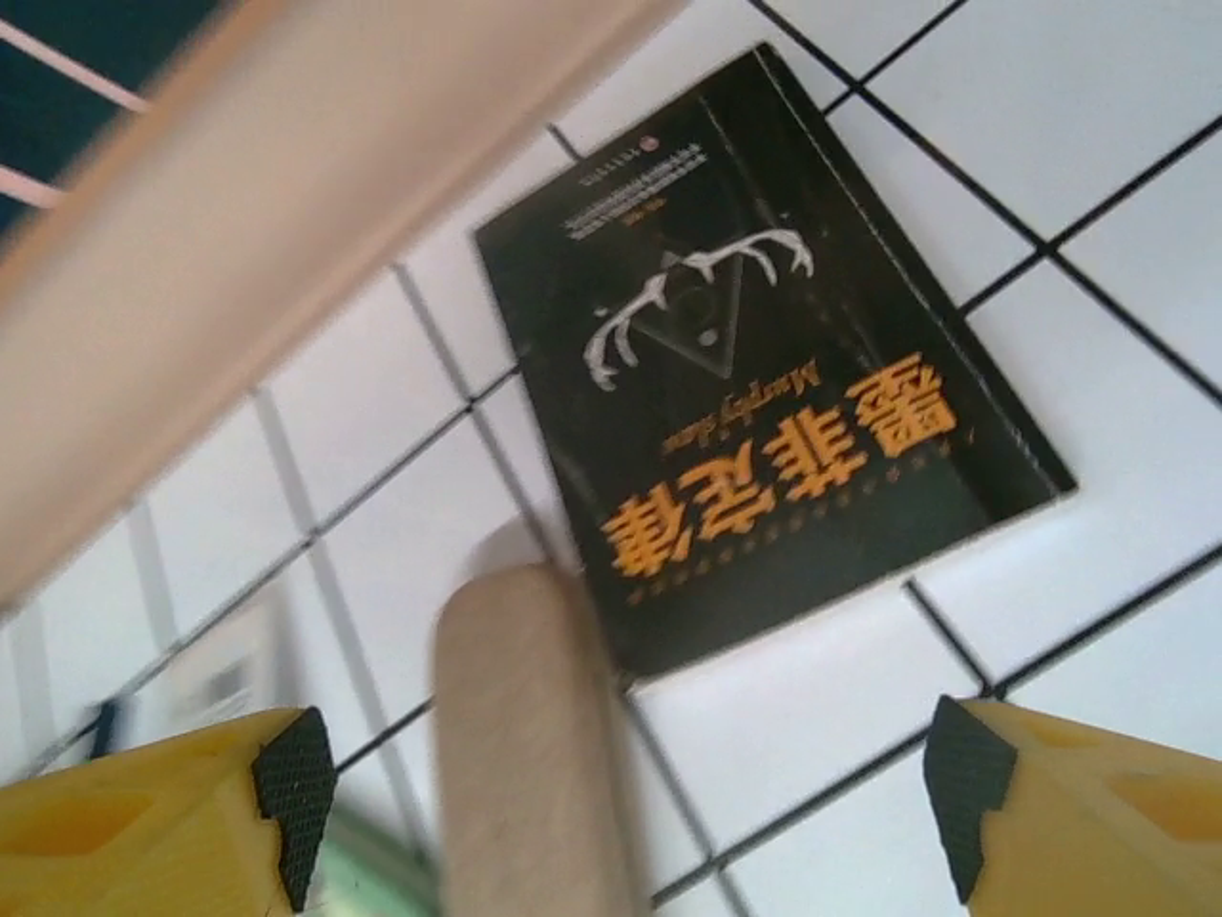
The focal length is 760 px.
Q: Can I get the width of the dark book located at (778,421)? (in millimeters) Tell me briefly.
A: The dark book located at (778,421) has a width of 143 mm.
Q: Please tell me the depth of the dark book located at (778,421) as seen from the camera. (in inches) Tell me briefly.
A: The distance between the lens and the dark book located at (778,421) is 9.8 in.
